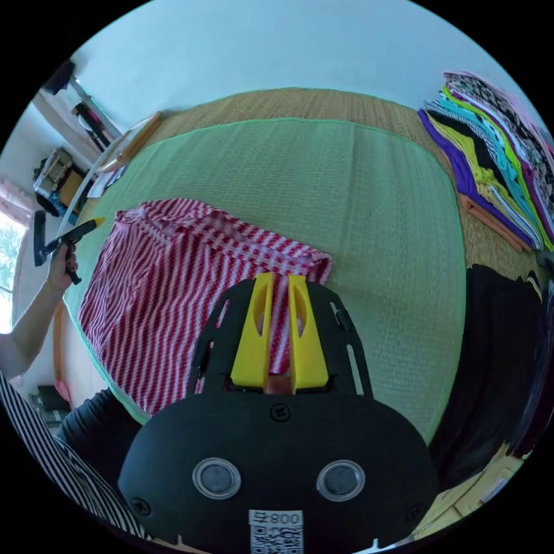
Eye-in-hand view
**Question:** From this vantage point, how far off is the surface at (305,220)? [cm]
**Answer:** 26.7 cm

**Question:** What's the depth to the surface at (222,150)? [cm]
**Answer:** 37.1 cm

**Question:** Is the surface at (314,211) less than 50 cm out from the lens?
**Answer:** yes

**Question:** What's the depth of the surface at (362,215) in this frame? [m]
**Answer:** 0.250 m

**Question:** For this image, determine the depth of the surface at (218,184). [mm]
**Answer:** 336 mm

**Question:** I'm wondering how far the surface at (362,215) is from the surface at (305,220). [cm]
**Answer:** 9.5 cm

